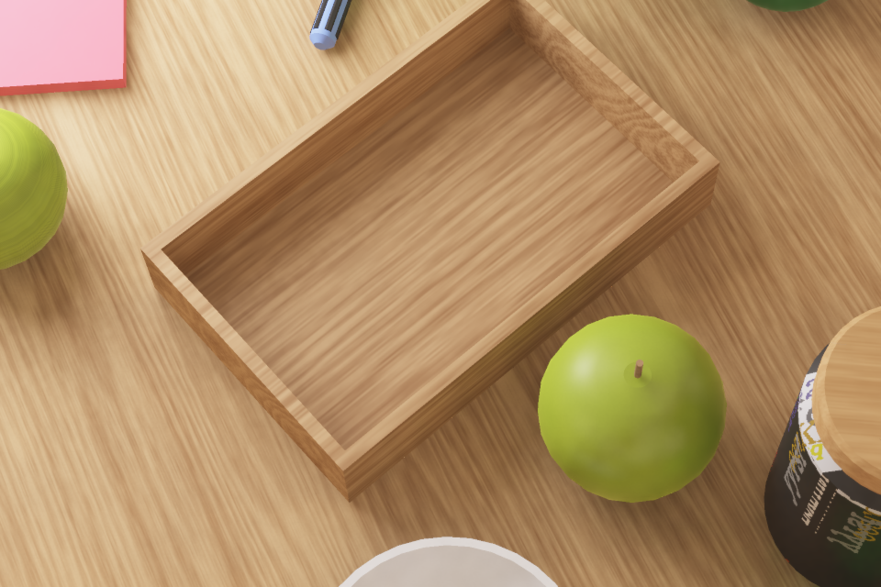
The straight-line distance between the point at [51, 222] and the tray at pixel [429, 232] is 14.2 centimeters.
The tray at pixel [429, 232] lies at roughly 74.2 centimeters from the camera.
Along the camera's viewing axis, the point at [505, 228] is 74.2 centimeters out.
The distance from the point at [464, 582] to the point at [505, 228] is 14.3 centimeters.
